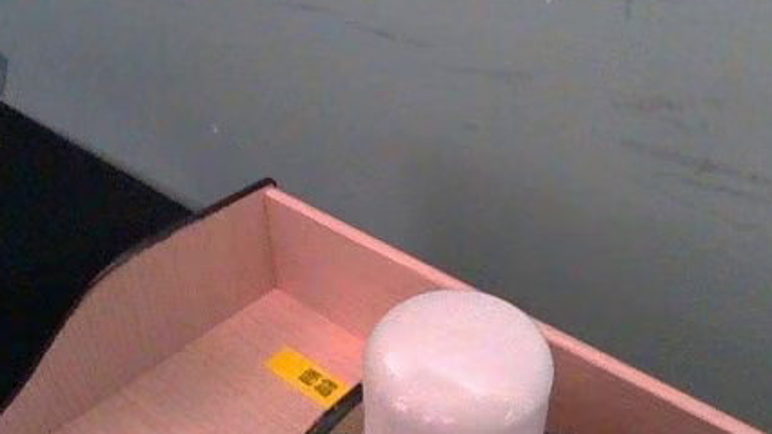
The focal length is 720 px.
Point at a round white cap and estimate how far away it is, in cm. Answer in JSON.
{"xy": [456, 380], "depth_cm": 11.7}
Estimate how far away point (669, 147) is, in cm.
27.9
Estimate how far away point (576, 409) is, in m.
0.24
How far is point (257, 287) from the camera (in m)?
0.33
